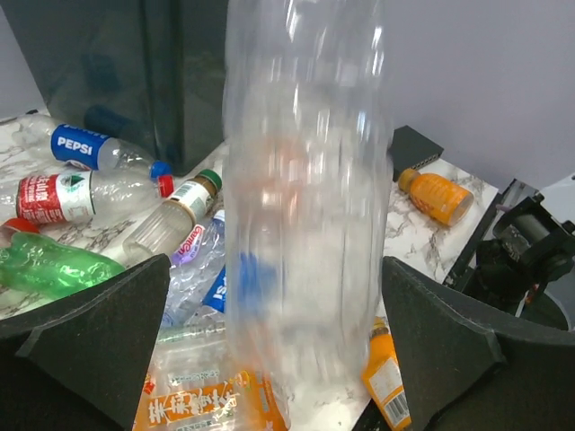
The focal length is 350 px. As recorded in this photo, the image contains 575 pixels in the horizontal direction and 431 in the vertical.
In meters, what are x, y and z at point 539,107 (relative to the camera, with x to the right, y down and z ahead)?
(0.443, -0.201, 0.619)

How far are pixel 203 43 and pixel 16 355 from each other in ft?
1.523

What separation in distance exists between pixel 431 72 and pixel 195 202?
543 millimetres

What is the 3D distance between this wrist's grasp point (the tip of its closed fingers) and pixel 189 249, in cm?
31.6

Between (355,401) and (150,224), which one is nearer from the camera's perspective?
(355,401)

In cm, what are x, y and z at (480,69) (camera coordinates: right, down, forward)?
(35.1, -27.9, 64.5)

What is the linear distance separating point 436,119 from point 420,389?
73.6 centimetres

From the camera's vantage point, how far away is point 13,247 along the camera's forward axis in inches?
14.01

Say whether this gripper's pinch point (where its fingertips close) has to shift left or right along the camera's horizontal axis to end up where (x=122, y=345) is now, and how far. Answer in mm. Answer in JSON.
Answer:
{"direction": "left", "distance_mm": 45}

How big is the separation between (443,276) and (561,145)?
0.361 m

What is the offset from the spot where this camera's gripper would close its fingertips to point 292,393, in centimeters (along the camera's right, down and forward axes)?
(0.9, 16.3, 21.7)

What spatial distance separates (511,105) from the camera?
2.108 feet

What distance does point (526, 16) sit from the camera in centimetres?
57.0

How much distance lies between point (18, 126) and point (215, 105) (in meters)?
0.349

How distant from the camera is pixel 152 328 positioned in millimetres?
130

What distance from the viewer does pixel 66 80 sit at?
19.55 inches

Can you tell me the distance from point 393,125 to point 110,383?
799mm

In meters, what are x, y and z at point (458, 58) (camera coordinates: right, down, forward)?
(0.318, -0.305, 0.659)

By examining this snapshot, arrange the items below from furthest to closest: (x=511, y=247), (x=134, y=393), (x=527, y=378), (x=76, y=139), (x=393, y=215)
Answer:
(x=393, y=215) > (x=76, y=139) > (x=511, y=247) > (x=134, y=393) > (x=527, y=378)

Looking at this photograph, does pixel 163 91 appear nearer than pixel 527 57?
Yes

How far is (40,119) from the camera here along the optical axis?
1.720 ft

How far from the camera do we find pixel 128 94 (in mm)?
463

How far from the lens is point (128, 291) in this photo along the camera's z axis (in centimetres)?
11.2

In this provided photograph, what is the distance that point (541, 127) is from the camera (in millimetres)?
633

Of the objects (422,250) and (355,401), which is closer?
(355,401)

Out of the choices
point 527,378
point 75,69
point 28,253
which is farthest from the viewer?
point 75,69

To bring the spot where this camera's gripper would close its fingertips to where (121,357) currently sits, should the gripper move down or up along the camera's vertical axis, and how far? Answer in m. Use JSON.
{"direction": "down", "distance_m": 0.023}
